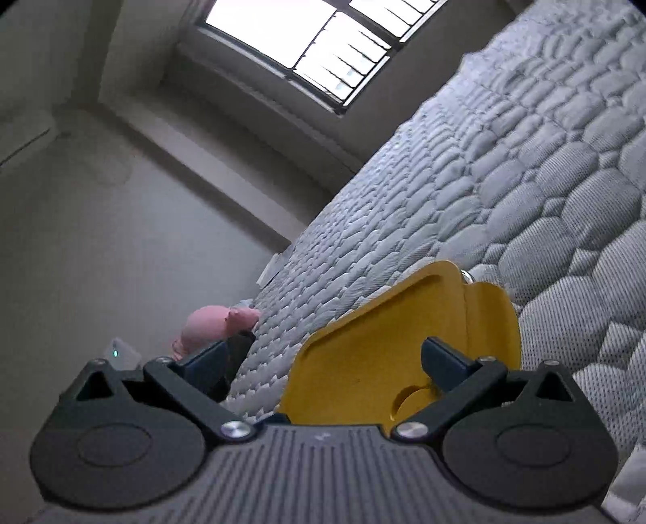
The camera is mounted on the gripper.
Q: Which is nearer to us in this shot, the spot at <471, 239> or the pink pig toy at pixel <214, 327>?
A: the spot at <471, 239>
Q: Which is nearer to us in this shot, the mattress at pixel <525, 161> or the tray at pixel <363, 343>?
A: the tray
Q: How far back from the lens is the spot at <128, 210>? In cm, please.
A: 138.3cm
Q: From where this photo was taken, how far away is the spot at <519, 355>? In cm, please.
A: 11.4cm
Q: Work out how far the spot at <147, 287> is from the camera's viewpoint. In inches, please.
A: 50.1in
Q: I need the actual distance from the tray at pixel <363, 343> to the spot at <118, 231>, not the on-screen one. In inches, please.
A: 61.4in
